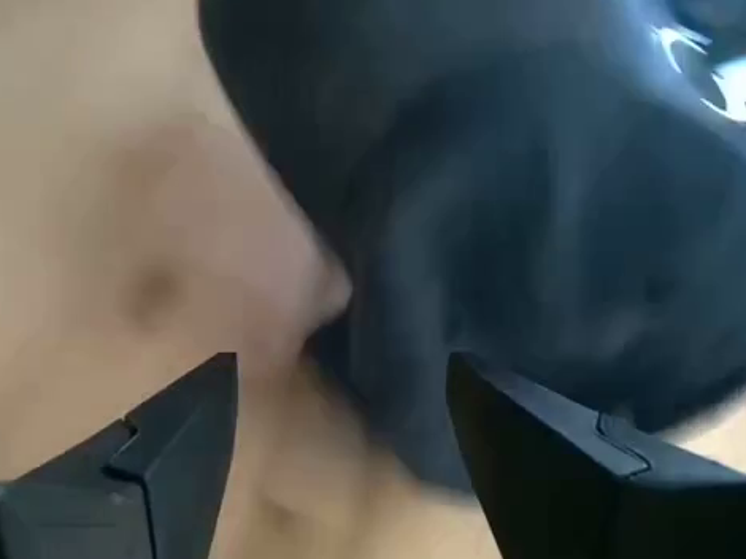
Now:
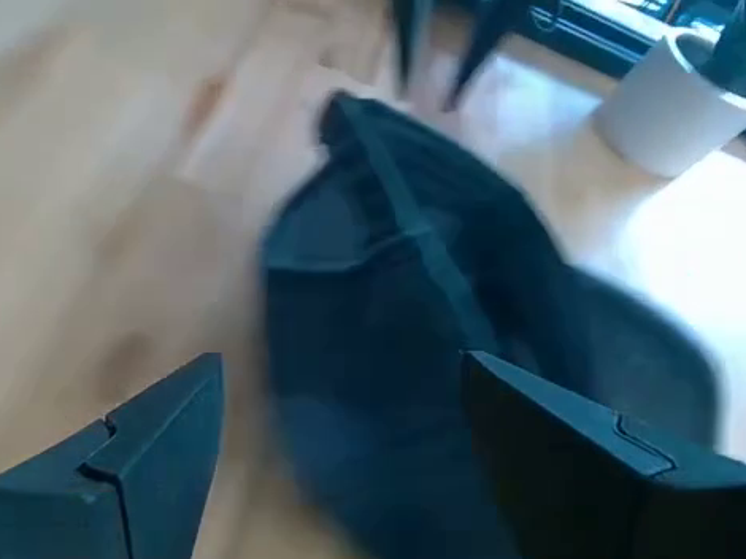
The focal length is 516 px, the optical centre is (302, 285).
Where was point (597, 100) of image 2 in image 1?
hidden
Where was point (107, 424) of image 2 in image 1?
on the gripper
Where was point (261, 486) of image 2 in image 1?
[284, 426]
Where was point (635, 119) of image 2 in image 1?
hidden
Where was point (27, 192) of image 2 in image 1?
[43, 109]
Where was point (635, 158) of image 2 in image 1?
hidden
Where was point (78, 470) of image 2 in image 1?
on the gripper
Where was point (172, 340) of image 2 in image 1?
[197, 279]
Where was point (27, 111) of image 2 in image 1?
[38, 18]
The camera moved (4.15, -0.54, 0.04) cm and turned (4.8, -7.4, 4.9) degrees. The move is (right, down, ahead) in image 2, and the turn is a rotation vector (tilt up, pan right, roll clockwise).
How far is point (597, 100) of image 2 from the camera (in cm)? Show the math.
Same point in image 1: hidden, so can't triangulate
Depth by eye ~ 44.8 cm
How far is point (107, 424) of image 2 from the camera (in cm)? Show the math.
Same point in image 1: it moves with the camera, so can't triangulate
Depth by eye ~ 7.1 cm
